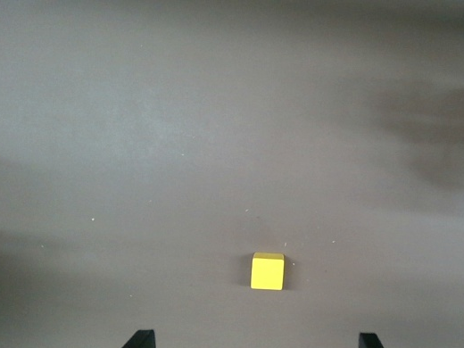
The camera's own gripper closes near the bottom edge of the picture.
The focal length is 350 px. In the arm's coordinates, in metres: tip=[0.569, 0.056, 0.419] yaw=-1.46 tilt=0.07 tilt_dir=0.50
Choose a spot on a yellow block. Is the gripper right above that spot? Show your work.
Yellow block: pixel (268, 265)
Where the gripper would land: (281, 237)
Gap right in the image ≈ -0.019 m
Gap up in the image ≈ -0.037 m
Image right, in the arm's axes = (cos(yaw), sin(yaw)) = (cos(-1.46), sin(-1.46)) = (0.111, -0.994)
Image up, in the arm's axes = (-sin(yaw), cos(yaw)) = (0.994, 0.111)
Move = gap right × image right + gap up × image up = -0.019 × (0.111, -0.994) + (-0.037) × (0.994, 0.111) = (-0.039, 0.015) m
Target = tip + move = (0.569, 0.056) + (-0.039, 0.015) = (0.530, 0.071) m
Length of the move = √((-0.039)² + 0.015²) = 0.042 m
Lined up (within 0.02 m)? 0.042 ≥ 0.02, so no
